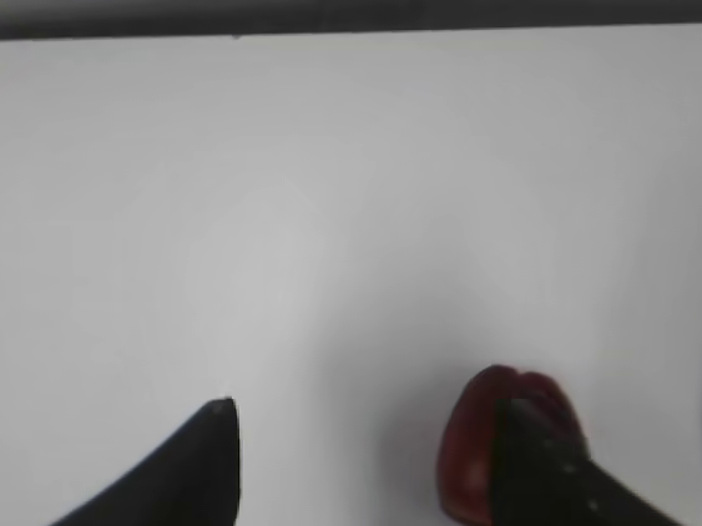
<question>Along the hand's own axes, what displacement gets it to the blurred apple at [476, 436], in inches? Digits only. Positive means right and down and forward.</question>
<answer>(+2.1, +3.7, +5.5)</answer>
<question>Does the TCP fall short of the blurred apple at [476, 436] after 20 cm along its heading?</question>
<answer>No.</answer>
